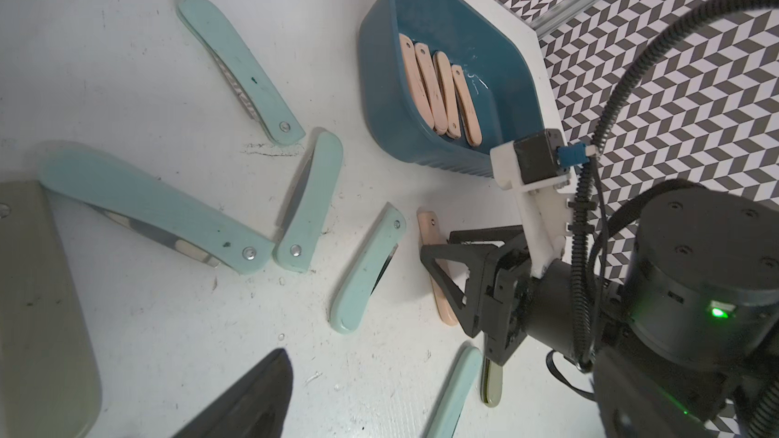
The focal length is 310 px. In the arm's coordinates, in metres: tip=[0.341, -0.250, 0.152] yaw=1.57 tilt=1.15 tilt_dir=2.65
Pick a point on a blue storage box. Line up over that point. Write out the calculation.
Blue storage box: at (417, 8)
Where the gripper would land: (265, 351)
Gap right in the picture ≈ 0.065 m
Gap up in the picture ≈ 0.292 m
Picture right, in the arm's axes = (cos(yaw), sin(yaw)) = (cos(1.57), sin(1.57)) = (0.001, 1.000)
Picture up, in the arm's axes = (-sin(yaw), cos(yaw)) = (-1.000, 0.001)
Move = gap right · picture right + gap up · picture up = 0.065 · (0.001, 1.000) + 0.292 · (-1.000, 0.001) = (-0.292, 0.065) m
Target = tip + move = (0.341, -0.250) + (-0.292, 0.065) = (0.049, -0.185) m
Distance to move = √((-0.292)² + 0.065²) = 0.299 m
Lined up before the move (within 0.02 m)? 0.299 ≥ 0.02, so no
